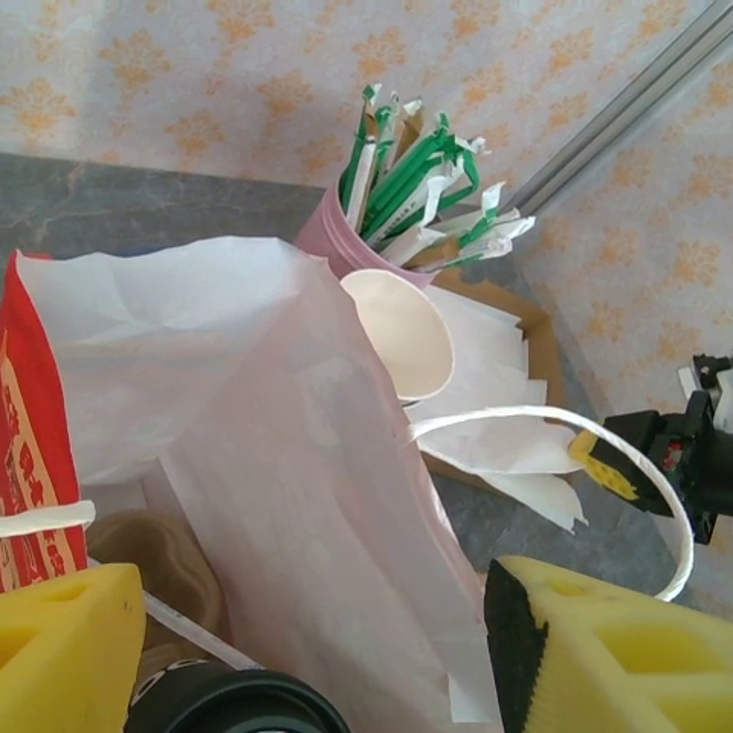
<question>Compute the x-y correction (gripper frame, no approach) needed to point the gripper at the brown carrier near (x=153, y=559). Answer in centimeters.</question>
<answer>Left by 9.5 cm, then down by 18.9 cm.</answer>
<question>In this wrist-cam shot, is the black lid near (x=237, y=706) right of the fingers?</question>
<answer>No.</answer>
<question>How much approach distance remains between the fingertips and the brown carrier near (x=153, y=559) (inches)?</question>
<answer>8.0 in.</answer>
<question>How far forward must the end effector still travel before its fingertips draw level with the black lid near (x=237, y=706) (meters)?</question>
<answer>0.064 m.</answer>
